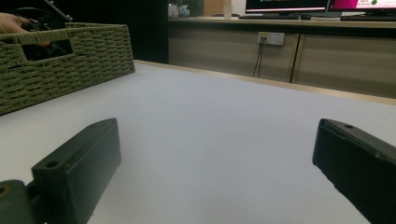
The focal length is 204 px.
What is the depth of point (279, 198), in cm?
18.3
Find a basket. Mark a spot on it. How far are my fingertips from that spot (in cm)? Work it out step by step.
Where the fingertips would meet: at (213, 123), depth: about 11.2 cm
Basket: at (66, 65), depth: about 39.3 cm
Ahead = object depth - fingertip depth = 39.3 - 11.2 = 28.1 cm
Right of the fingertips: about -26.6 cm
Down from the fingertips: about -9.6 cm
Straight-line distance = sqrt(ahead^2 + right^2 + down^2) = sqrt(28.1^2 + (-26.6)^2 + (-9.6)^2) = 39.9 cm
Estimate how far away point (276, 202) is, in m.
0.18
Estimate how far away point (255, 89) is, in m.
0.42
